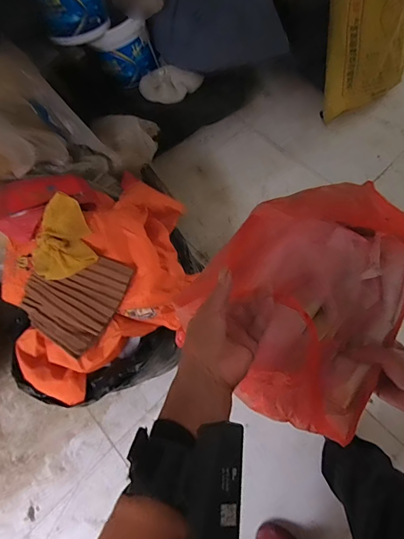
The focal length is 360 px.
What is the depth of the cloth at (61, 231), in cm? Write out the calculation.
Edge pixels: (60, 192), (60, 280)
Physical span ≈ 21.8 cm
Span in the image = 280 - 192 = 88 px
Depth = focal length * physical span / span in the image = 360 * 21.8 / 88 = 89.2 cm
